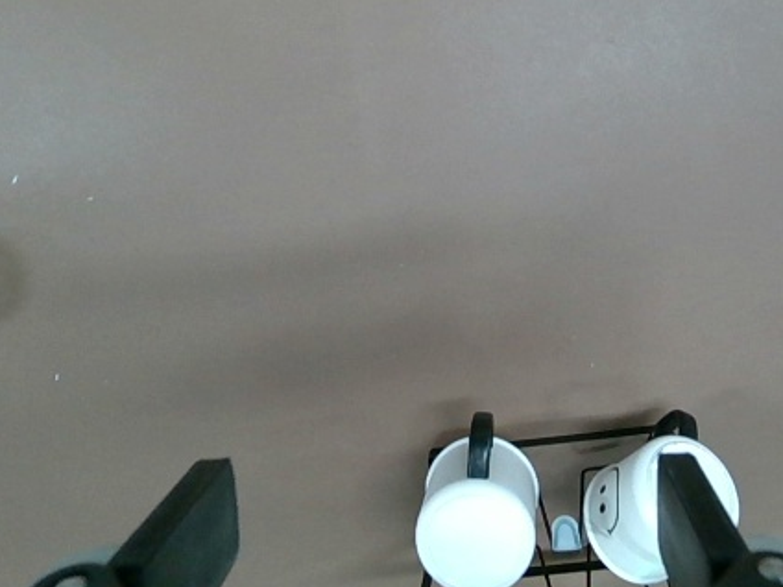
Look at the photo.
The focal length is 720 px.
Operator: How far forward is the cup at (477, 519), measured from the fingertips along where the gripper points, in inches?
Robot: 12.9 in
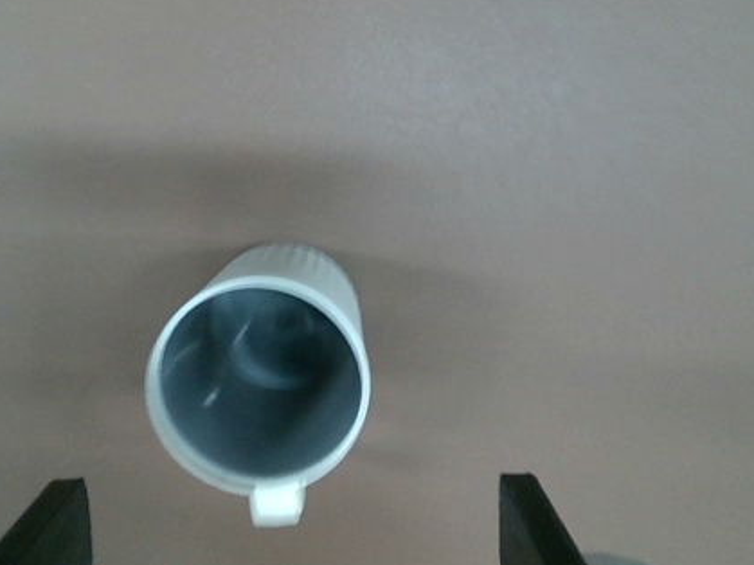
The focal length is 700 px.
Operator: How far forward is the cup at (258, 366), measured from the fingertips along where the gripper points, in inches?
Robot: 6.9 in
